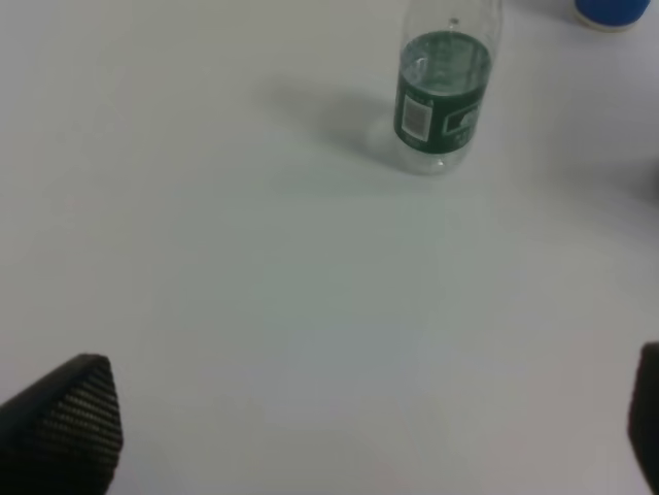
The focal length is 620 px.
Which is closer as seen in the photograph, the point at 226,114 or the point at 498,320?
the point at 498,320

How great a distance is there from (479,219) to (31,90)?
1.158ft

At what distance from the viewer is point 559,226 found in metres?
0.414

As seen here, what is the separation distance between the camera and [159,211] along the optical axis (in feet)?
1.371

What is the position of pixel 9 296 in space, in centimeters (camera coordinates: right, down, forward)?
(-19.4, 2.7, 37.6)

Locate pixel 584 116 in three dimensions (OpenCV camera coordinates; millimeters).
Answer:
(188, -102, 477)

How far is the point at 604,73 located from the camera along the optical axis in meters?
0.506

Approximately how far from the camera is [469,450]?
325 mm

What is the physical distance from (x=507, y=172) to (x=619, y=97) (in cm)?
12.7

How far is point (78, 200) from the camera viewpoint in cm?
42.2

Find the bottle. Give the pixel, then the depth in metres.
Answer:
(443, 98), 0.382 metres

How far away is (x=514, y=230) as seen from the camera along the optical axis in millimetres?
412

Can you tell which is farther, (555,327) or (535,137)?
(535,137)

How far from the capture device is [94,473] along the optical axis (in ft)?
0.264

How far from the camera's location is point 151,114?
472 millimetres

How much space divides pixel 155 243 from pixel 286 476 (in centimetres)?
17.2

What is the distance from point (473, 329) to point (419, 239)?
7.1 cm
